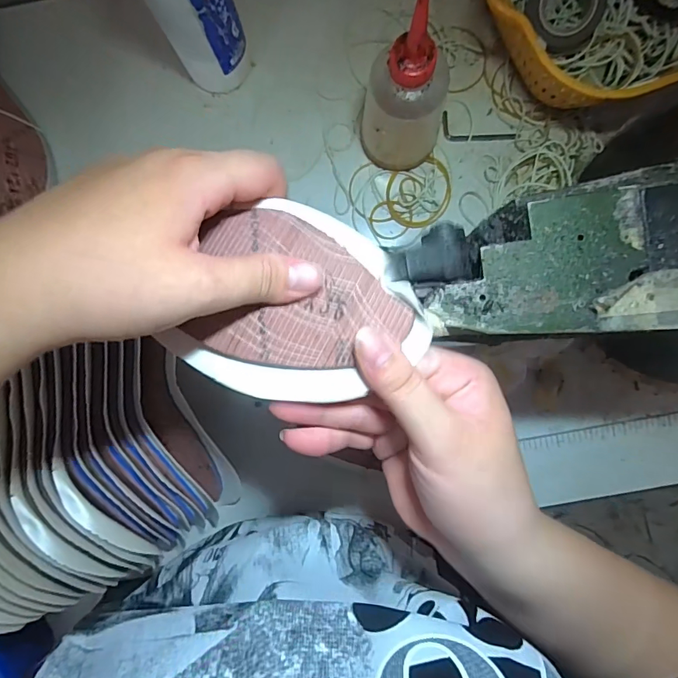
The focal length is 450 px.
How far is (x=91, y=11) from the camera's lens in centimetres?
38.3

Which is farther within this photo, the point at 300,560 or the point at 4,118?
the point at 4,118

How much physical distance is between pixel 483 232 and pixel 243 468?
0.975 ft

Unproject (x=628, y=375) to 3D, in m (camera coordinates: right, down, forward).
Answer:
(0.258, 0.032, 0.403)

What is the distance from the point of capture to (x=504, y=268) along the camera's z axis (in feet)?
0.70

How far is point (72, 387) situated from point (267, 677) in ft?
0.84

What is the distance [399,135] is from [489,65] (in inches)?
4.30

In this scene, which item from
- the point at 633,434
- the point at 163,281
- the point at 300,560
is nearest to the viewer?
the point at 163,281

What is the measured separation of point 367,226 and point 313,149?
0.270 ft

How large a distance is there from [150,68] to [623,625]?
1.722 ft

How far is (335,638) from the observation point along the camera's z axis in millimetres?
223

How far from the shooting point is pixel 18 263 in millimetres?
148

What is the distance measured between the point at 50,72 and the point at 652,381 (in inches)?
23.70

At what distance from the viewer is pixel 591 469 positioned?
40.7 cm

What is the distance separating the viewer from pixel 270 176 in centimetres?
20.0

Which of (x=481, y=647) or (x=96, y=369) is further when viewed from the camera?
(x=96, y=369)

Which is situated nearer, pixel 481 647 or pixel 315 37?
pixel 481 647

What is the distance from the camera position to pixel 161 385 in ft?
1.18

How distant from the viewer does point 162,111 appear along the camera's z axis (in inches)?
15.38

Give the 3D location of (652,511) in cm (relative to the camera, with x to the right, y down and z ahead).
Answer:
(80.7, 44.2, 116.8)

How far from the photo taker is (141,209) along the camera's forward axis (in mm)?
162

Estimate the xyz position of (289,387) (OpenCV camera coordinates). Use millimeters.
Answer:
(-24, 23, 217)

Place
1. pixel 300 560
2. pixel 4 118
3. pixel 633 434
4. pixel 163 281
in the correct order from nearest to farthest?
1. pixel 163 281
2. pixel 300 560
3. pixel 4 118
4. pixel 633 434
